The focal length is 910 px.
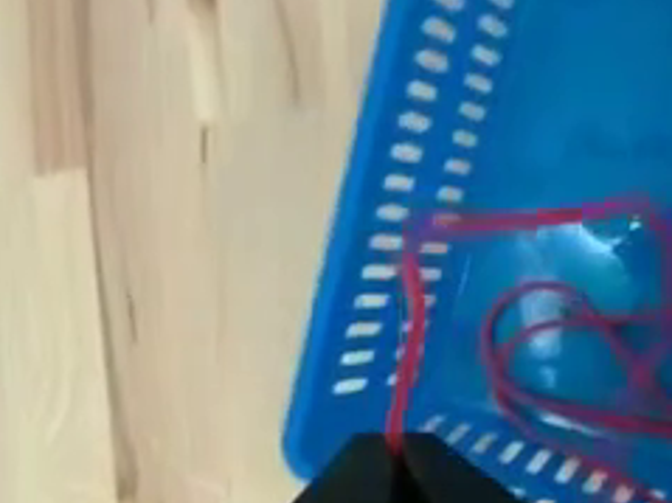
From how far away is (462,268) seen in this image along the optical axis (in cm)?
24.2

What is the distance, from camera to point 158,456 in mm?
288

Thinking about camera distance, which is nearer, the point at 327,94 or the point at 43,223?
the point at 327,94

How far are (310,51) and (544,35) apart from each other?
68 millimetres

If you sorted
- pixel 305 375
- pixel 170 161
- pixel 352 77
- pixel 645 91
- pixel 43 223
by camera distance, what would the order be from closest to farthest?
pixel 305 375 < pixel 645 91 < pixel 352 77 < pixel 170 161 < pixel 43 223

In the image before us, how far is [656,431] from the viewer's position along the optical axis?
221 millimetres

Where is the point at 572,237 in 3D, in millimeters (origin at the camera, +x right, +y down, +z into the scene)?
(60, -3, 232)

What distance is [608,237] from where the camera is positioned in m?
0.23

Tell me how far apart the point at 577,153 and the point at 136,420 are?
16.0cm

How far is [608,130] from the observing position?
0.23m

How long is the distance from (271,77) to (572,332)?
11.4cm

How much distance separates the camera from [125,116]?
29.5cm

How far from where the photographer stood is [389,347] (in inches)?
8.95

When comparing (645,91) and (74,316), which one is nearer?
(645,91)

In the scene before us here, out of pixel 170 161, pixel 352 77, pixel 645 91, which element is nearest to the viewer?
pixel 645 91

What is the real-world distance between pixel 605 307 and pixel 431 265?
0.146 ft

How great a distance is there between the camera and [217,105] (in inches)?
11.03

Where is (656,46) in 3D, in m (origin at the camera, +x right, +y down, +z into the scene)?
(0.077, -0.049, 0.225)

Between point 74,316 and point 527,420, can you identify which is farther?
point 74,316

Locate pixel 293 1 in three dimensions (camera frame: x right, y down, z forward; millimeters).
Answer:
(-12, -72, 270)

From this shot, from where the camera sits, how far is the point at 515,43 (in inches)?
9.30

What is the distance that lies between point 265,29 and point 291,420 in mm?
126

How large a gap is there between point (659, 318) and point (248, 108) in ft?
0.43
